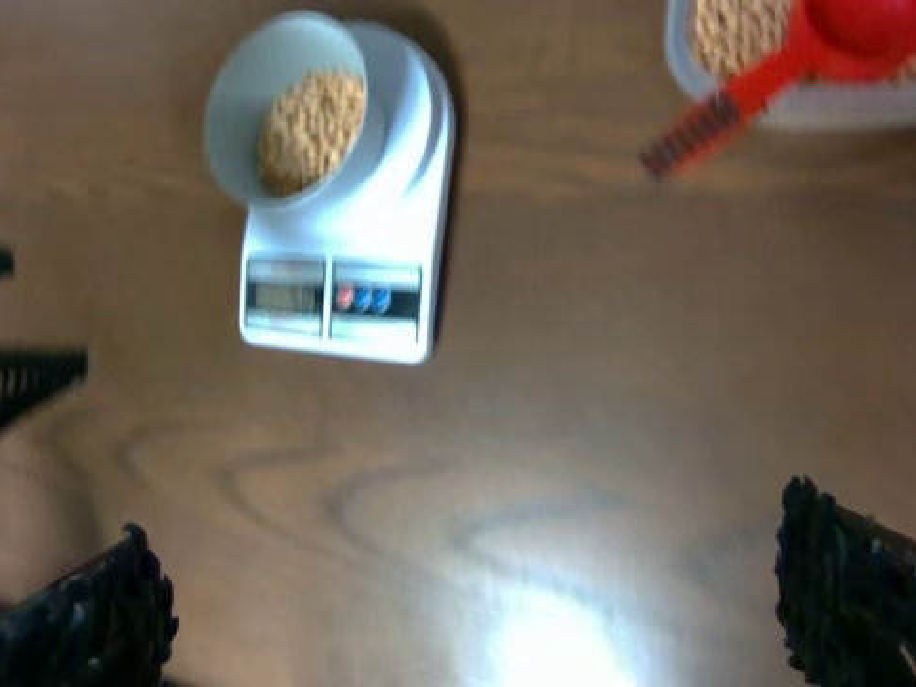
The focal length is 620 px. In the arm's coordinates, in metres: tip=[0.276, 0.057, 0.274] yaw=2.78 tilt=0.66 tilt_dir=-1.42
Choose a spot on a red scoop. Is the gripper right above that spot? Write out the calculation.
Red scoop: pixel (855, 37)
Spot straight below the gripper: (627, 462)
Gap right in the image: about 0.116 m
Gap up in the image: about 0.200 m
Image right, in the arm's axes = (cos(yaw), sin(yaw)) = (cos(2.78), sin(2.78)) = (-0.935, 0.354)
Image up, in the arm's axes = (-sin(yaw), cos(yaw)) = (-0.354, -0.935)
Move = gap right * image right + gap up * image up = 0.116 * (-0.935, 0.354) + 0.200 * (-0.354, -0.935) = (-0.179, -0.146) m
Goal = tip + move = (0.276, 0.057) + (-0.179, -0.146) = (0.097, -0.089) m
Length of the move = sqrt((-0.179)^2 + (-0.146)^2) = 0.231 m
Lined up (within 0.02 m)? 0.231 >= 0.02, so no
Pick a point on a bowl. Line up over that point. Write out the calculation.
Bowl: pixel (304, 44)
Spot straight below the gripper: (627, 462)
Gap right in the image: about -0.178 m
Gap up in the image: about 0.257 m
Image right, in the arm's axes = (cos(yaw), sin(yaw)) = (cos(2.78), sin(2.78)) = (-0.935, 0.354)
Image up, in the arm's axes = (-sin(yaw), cos(yaw)) = (-0.354, -0.935)
Move = gap right * image right + gap up * image up = -0.178 * (-0.935, 0.354) + 0.257 * (-0.354, -0.935) = (0.075, -0.303) m
Goal = tip + move = (0.276, 0.057) + (0.075, -0.303) = (0.351, -0.246) m
Length of the move = sqrt(0.075^2 + (-0.303)^2) = 0.312 m
Lined up before moving (within 0.02 m)? 0.312 >= 0.02, so no
